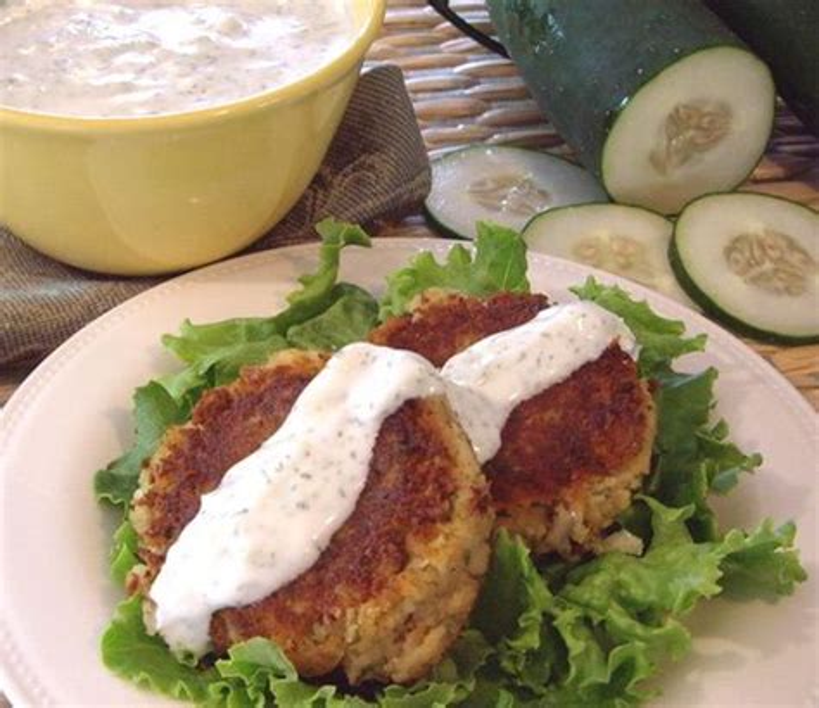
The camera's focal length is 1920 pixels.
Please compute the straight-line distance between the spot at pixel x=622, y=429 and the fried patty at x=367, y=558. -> 7.7 centimeters
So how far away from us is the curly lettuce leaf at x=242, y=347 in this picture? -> 49.7 centimeters
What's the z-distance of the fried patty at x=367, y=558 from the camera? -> 41.2 centimeters
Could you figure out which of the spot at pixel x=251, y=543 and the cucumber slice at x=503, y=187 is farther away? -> the cucumber slice at x=503, y=187
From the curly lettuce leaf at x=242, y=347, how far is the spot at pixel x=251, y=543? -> 9.7 centimeters
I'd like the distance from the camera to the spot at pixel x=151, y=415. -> 47.6 centimeters
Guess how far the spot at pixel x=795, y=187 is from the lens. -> 64.8 centimeters
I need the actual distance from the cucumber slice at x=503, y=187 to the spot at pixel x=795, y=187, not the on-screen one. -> 10.5 centimeters
